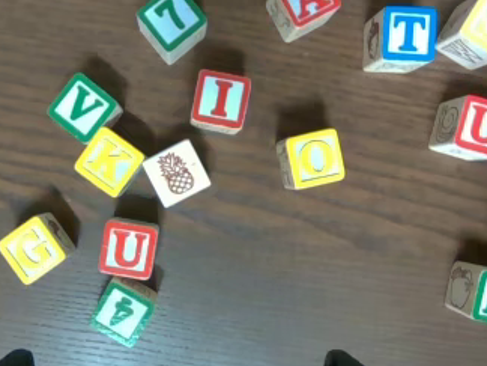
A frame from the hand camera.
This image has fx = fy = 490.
Q: Ranked by vertical place in the image, with rank 1 nearest the top edge, which of the yellow cube seen at 38,244 or the pineapple-picture cube seen at 175,169 has the higher-numbered rank?
A: The yellow cube.
Q: With only leftward moves allowed in the camera's view, which of the yellow-faced cube seen at 308,152 or the pineapple-picture cube seen at 175,169 should be moved to close the gap between them?
A: The yellow-faced cube.
Q: If this photo were flipped top-to-bottom, would the pineapple-picture cube seen at 175,169 appear to the right or left of the yellow cube seen at 38,244?
A: Right.
Q: When the yellow cube seen at 38,244 is spotted after the yellow-faced cube seen at 308,152 during a straight side-to-side glance across the photo, toward which side, left or right, is the glance moving?
A: Left.
